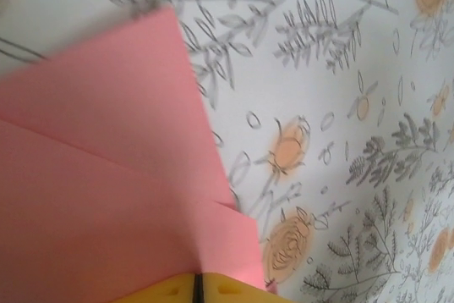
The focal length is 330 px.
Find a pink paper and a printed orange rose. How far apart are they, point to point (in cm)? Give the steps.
Pink paper: pixel (41, 231), depth ~ 6.4 cm
Printed orange rose: pixel (288, 242), depth ~ 12.1 cm
Difference in the image plane ~ 6.7 cm
Depth difference = 12.1 - 6.4 = 5.7 cm
Total distance = sqrt(difference in the image plane**2 + depth difference**2) = sqrt(6.7**2 + 5.7**2) = 8.8 cm
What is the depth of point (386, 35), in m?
0.132
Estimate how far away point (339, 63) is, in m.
0.116
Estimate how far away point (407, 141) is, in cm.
17.1
